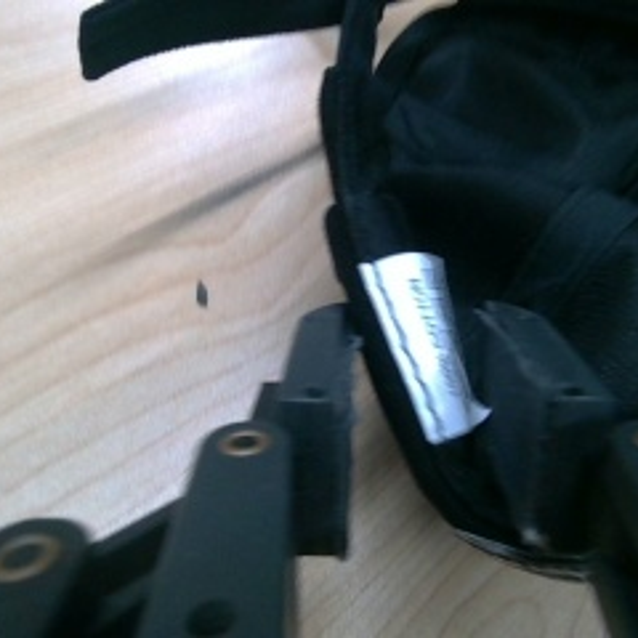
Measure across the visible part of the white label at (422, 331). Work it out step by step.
Physical size ≈ 3.2 cm
Edge pixels: (396, 252), (457, 436)
Apparent size = √((457 - 396)² + (436 - 252)²) = 194 px
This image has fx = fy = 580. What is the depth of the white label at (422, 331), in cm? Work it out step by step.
Depth = focal length × physical size / apparent size = 580 × 3.2 / 194 = 9.6 cm
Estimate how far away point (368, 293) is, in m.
0.097
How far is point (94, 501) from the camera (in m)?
0.121
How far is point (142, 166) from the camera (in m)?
0.166
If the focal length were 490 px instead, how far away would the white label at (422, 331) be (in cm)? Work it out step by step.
Depth = focal length × physical size / apparent size = 490 × 3.2 / 194 = 8.1 cm
